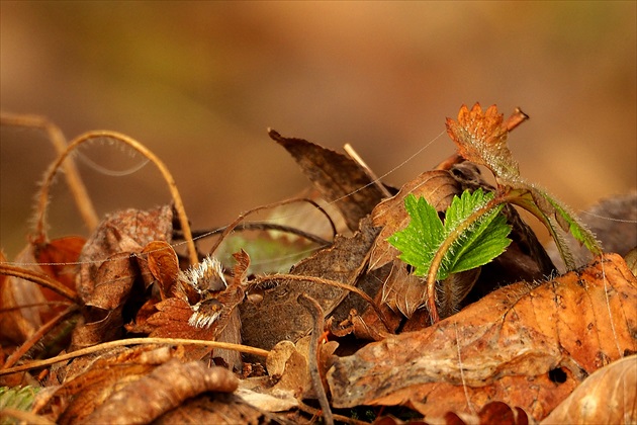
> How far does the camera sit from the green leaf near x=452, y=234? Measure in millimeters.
205 millimeters
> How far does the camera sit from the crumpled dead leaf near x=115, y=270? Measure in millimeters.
233 millimeters
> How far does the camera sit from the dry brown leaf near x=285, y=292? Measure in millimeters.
224 millimeters
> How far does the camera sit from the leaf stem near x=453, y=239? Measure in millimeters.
205 millimeters
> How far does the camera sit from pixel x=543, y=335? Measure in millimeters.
197 millimeters
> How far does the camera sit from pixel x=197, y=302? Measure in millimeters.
221 millimeters
